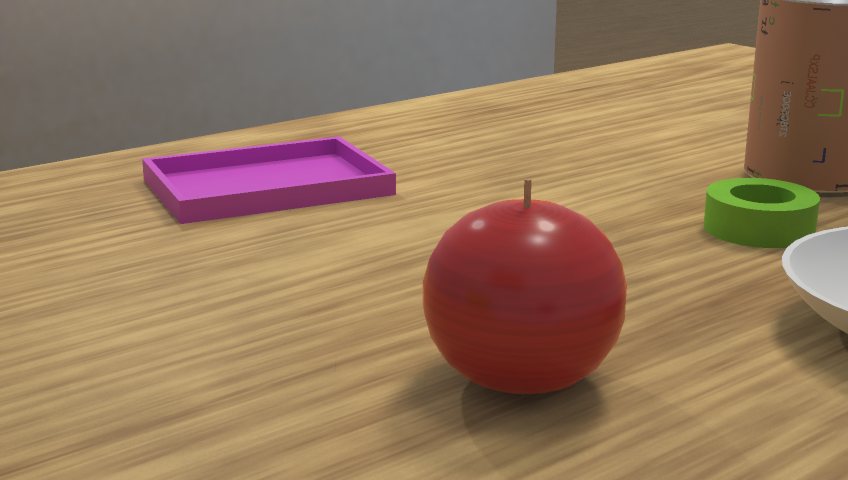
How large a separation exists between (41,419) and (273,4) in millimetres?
693

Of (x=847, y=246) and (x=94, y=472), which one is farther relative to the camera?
(x=847, y=246)

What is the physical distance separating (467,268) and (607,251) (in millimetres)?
50

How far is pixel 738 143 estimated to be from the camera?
76.2 cm

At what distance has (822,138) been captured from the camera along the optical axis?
0.642 meters

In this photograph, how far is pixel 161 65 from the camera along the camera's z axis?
1.002 m

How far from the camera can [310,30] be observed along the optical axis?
1.085m

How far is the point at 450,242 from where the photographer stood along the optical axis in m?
0.419

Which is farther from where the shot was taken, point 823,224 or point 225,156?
point 225,156

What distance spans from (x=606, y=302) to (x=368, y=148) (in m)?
0.362

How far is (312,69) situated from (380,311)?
62.6 cm

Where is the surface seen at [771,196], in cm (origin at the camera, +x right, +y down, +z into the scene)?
(17.8, -2.2, 61.4)

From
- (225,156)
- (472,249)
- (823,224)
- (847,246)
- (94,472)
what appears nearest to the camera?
(94,472)

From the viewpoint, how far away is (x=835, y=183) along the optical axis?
0.650 m

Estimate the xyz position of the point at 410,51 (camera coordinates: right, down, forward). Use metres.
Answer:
(-0.013, -0.183, 1.163)

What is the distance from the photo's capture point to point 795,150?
0.650 metres

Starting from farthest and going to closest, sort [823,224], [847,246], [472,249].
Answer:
[823,224] → [847,246] → [472,249]

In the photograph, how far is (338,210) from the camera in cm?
63.2

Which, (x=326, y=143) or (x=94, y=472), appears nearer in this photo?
(x=94, y=472)

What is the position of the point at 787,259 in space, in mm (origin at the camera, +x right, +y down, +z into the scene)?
(150, 8, 494)

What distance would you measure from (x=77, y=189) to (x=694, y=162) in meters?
0.360

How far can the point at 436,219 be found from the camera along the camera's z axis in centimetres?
61.9

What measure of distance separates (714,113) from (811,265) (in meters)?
0.343
